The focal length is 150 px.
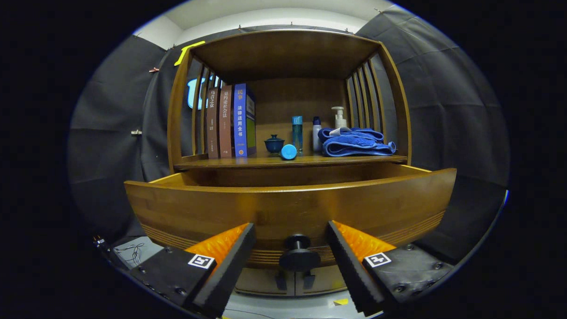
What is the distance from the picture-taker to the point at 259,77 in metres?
0.59

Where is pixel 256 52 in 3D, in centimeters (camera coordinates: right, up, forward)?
(-9.2, 39.9, 37.6)

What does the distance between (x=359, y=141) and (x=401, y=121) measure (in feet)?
0.39

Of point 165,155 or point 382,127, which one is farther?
point 165,155

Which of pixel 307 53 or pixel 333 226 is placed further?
pixel 307 53

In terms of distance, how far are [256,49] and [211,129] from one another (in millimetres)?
336

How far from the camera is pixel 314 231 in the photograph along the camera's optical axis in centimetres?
14.6

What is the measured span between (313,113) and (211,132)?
41.7cm

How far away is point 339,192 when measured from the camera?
14.0 centimetres

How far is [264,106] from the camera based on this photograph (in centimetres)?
62.7

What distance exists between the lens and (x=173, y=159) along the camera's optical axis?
0.980ft

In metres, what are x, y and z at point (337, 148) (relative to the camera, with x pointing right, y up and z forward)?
(0.125, 0.029, 0.341)

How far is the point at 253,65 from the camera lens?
466 mm

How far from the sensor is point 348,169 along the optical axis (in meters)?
0.35

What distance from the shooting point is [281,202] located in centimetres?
14.3

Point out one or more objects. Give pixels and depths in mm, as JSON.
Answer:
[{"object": "drawer", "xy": [287, 208], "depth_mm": 144}, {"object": "books", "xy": [226, 122], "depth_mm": 478}, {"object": "counter", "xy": [291, 161], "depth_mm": 309}, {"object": "small cup", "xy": [274, 144], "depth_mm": 540}, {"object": "folded towel", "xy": [355, 142], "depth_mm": 319}]

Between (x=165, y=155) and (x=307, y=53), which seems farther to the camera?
(x=165, y=155)

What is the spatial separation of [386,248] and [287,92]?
0.68 m
